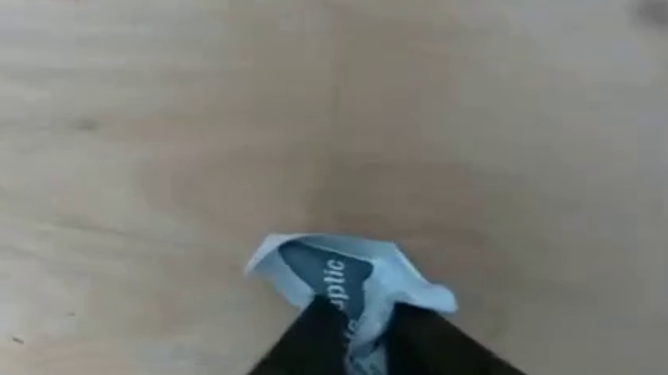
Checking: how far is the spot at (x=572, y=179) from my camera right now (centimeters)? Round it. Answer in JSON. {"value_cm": 9}
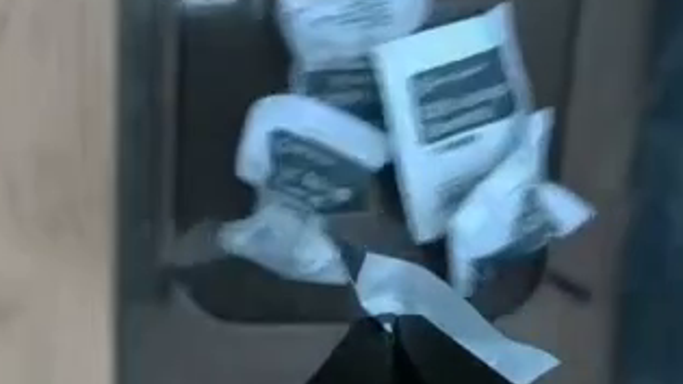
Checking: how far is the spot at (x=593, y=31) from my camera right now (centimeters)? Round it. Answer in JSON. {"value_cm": 22}
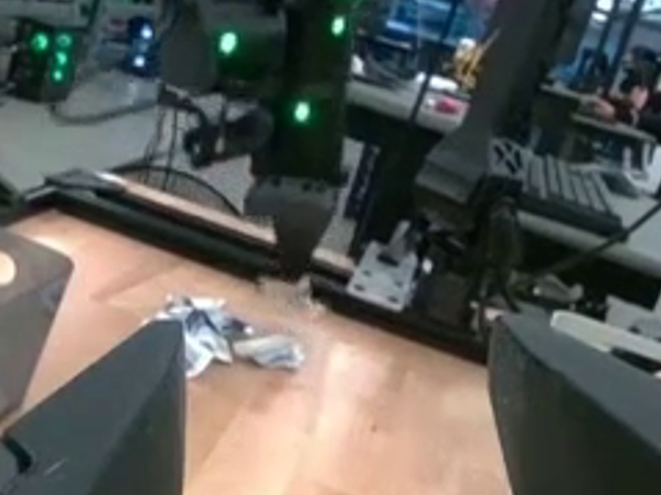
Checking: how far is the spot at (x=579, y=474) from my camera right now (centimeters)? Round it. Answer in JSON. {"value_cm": 9}
